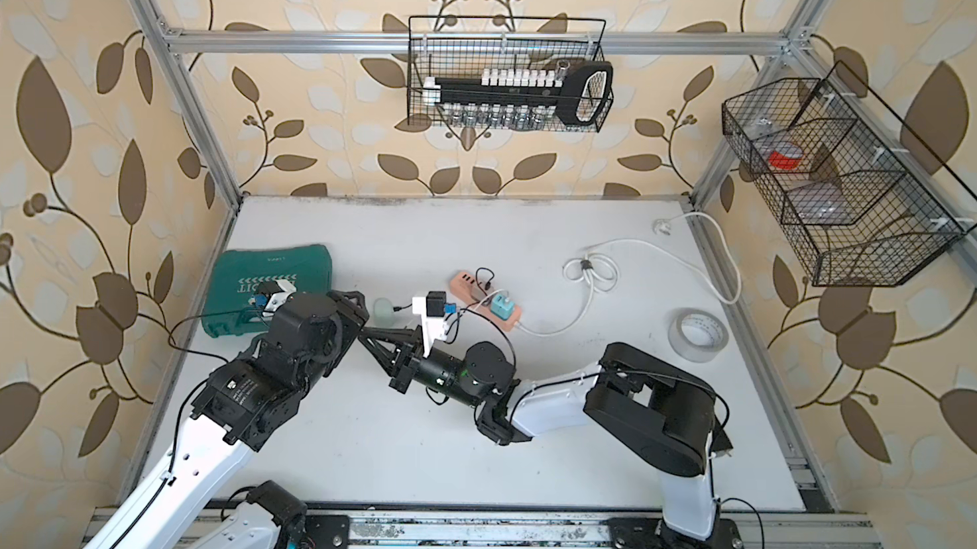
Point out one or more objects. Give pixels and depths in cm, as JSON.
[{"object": "white tape roll", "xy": [698, 336], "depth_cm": 97.4}, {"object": "red object in basket", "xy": [784, 157], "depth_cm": 81.3}, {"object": "black white socket set", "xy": [576, 92], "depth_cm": 84.8}, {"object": "white power strip cord", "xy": [591, 272], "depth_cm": 103.4}]
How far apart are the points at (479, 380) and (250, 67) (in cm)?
78.5
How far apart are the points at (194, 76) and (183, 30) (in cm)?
10.3
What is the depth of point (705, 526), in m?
0.609
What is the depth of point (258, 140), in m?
1.136
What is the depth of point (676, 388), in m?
0.522
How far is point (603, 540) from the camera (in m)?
0.763
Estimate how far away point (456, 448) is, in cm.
84.4
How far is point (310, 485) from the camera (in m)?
0.841
